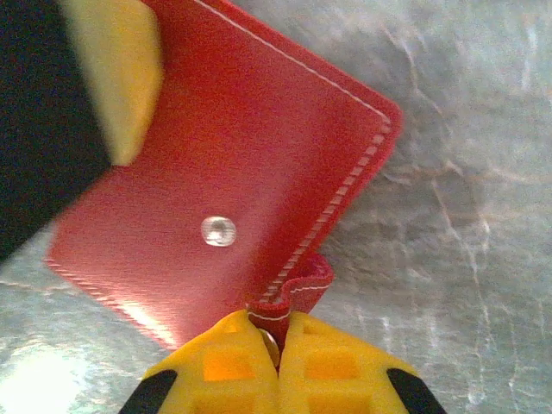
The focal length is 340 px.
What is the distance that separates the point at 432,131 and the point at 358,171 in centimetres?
2.1

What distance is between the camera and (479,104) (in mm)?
79

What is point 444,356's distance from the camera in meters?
0.10

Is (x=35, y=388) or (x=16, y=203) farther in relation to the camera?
(x=35, y=388)

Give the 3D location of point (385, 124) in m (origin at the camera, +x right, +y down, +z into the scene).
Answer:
(0.027, -0.020, 0.085)

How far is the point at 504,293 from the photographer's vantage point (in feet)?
0.30

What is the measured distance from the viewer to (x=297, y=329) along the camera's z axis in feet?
0.26

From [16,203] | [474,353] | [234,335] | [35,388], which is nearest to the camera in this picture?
[16,203]

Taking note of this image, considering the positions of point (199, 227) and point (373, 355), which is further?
point (199, 227)

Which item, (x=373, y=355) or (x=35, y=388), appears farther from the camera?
(x=35, y=388)

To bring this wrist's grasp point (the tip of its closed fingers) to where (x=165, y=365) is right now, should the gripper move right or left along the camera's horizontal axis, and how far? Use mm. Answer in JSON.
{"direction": "left", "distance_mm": 23}

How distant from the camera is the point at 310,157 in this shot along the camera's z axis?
9.1 cm

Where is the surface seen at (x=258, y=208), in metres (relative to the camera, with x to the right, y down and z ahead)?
(-0.006, 0.001, 0.099)

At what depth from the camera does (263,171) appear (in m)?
0.10

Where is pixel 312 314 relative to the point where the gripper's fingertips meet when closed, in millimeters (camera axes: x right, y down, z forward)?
(11, 2, 19)

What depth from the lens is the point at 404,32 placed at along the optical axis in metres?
0.08

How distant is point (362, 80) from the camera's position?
3.36 inches

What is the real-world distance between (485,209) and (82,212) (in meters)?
0.12

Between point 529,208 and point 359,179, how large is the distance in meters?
0.04

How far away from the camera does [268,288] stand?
0.11 metres

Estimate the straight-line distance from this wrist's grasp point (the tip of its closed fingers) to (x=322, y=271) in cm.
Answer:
2.1

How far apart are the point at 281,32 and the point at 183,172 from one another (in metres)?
0.05

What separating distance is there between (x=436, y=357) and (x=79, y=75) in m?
0.12

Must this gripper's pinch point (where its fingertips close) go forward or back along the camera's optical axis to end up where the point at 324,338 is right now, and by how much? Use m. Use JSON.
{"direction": "back", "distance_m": 0.017}

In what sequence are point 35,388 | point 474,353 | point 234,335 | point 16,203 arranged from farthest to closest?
point 35,388 → point 474,353 → point 234,335 → point 16,203

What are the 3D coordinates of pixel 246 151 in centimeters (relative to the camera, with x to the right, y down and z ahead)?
(-0.9, -1.5, 9.5)
